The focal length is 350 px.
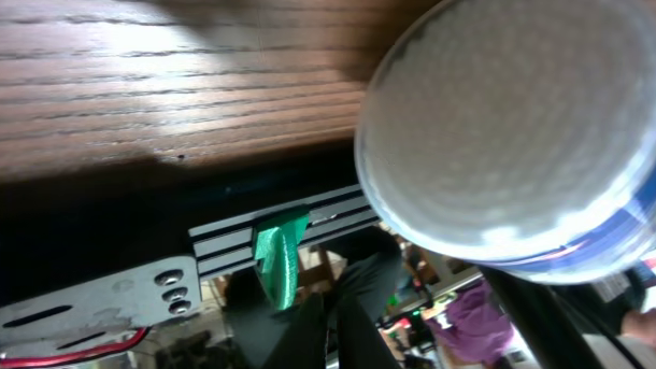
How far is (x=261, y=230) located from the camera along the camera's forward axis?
0.430 ft

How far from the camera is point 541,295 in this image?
171 millimetres

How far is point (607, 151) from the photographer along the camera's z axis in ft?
0.240

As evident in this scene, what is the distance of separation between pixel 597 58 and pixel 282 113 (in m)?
0.085

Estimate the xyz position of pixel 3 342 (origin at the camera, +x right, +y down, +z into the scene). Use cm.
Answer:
(-9.7, 4.7, 10.4)

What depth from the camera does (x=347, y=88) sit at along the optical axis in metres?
0.121

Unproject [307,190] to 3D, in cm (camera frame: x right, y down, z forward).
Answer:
(-0.8, 0.3, 13.6)

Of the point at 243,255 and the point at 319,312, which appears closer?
the point at 319,312

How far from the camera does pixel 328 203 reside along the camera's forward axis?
0.491ft

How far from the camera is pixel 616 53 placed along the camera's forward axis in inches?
2.86

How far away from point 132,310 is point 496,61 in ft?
0.444

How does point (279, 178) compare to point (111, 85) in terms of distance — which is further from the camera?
point (279, 178)

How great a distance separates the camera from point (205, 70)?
0.090m

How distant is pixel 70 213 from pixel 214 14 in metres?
0.079

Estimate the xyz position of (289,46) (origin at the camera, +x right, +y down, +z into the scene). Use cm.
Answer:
(-1.0, -3.7, 9.5)

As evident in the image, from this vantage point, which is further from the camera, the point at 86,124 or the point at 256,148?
the point at 256,148

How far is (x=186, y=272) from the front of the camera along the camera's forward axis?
11.9cm

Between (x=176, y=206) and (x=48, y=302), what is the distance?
1.72 inches

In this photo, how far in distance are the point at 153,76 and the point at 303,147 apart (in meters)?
0.066

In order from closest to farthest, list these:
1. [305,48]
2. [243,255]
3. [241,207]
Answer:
[305,48] < [241,207] < [243,255]

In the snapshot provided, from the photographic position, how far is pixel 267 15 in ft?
0.276

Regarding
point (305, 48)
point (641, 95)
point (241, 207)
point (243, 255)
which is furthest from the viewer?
point (243, 255)

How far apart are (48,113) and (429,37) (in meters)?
0.095
